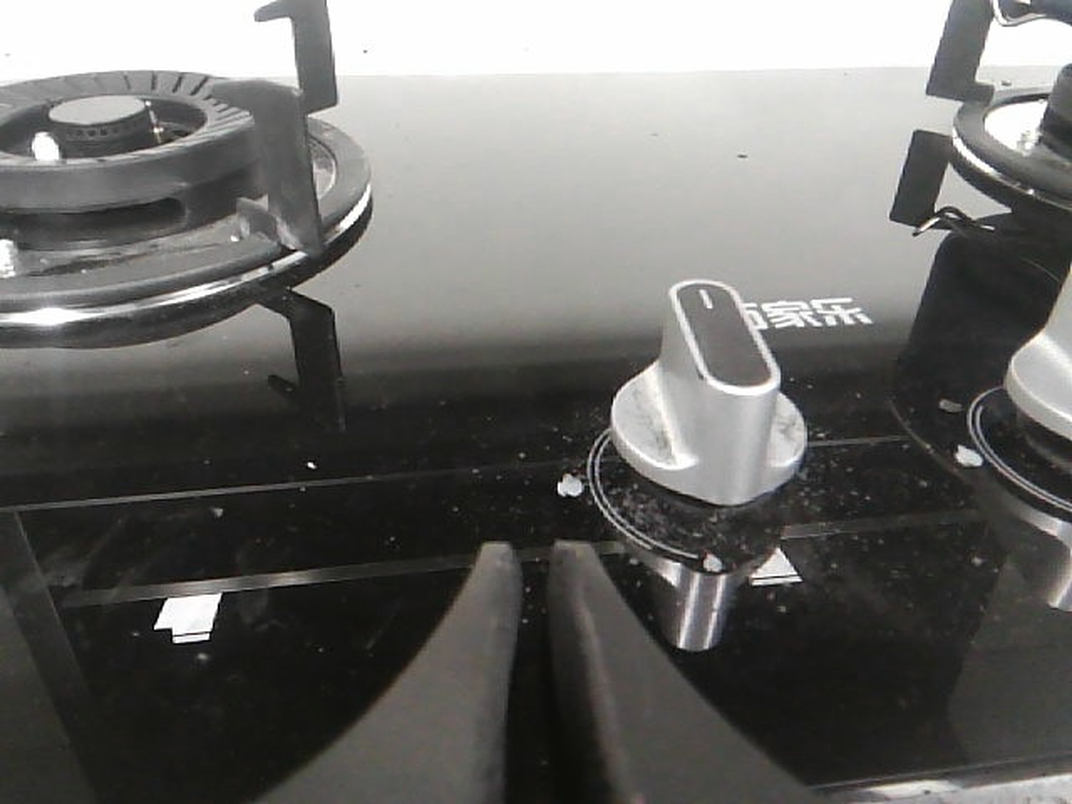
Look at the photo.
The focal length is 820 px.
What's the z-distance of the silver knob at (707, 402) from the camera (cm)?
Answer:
about 15.8 cm
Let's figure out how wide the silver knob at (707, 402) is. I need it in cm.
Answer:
about 3.7 cm
